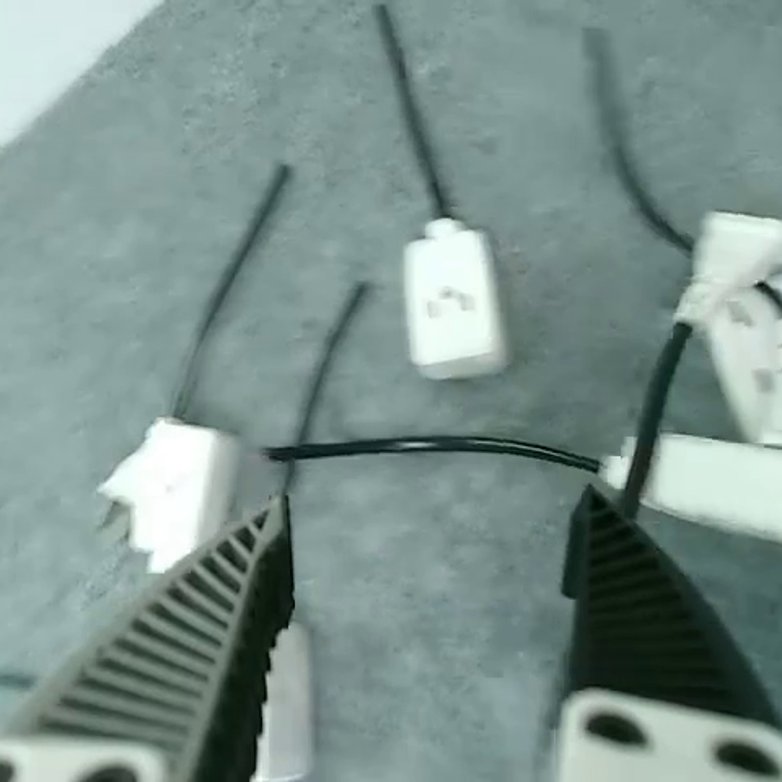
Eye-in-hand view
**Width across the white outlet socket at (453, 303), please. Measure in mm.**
It measures about 33mm.

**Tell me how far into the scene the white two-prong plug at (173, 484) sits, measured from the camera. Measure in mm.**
Estimated at 279mm.

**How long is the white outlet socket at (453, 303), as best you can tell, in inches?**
Roughly 2.4in at its longest.

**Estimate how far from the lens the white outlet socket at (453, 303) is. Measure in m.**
It's roughly 0.256m from the lens.

